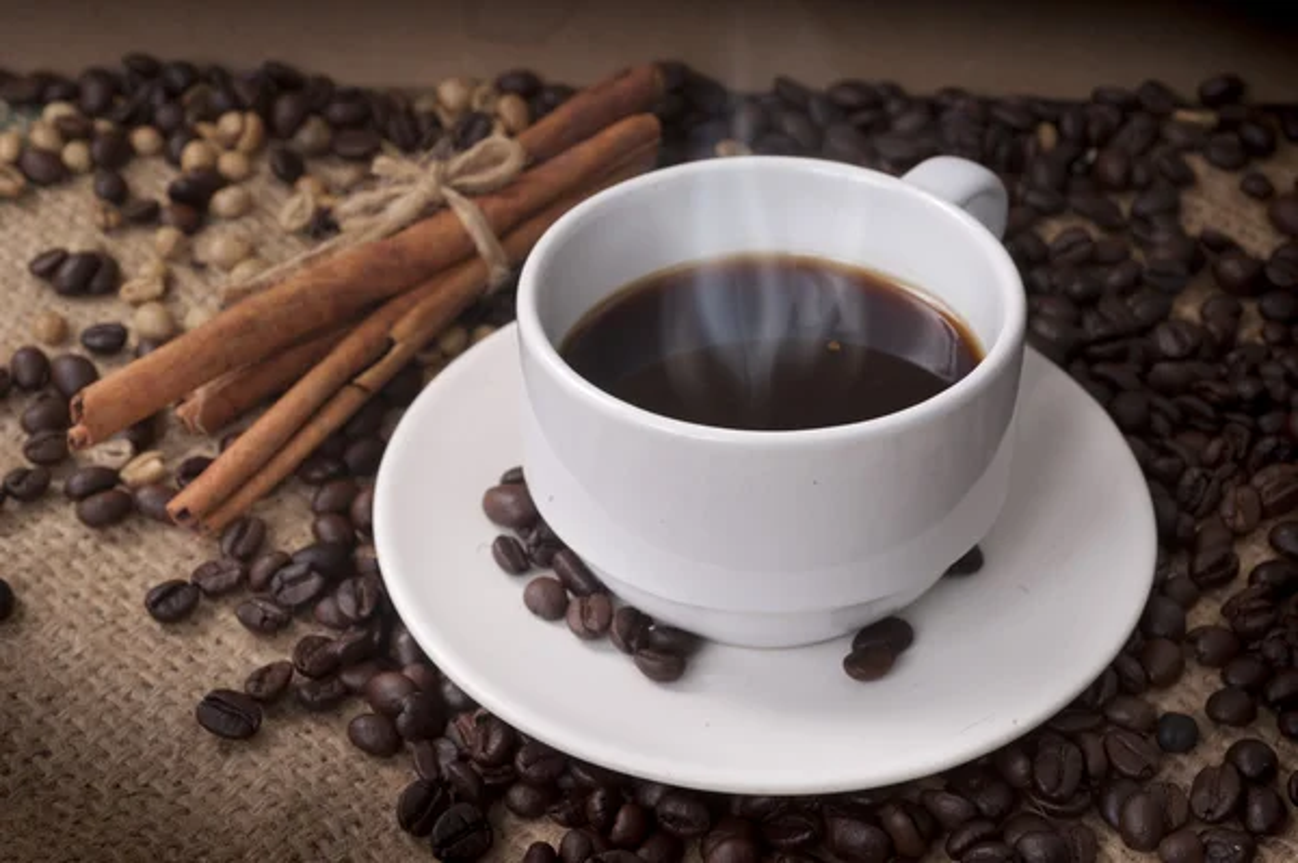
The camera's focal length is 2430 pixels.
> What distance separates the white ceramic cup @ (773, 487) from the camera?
15.7 inches
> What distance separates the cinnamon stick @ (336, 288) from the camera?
20.4 inches
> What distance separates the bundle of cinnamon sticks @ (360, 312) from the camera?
21.1 inches
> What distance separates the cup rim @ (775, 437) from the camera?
15.5 inches
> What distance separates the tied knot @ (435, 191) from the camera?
21.1 inches
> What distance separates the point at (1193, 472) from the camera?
19.6 inches
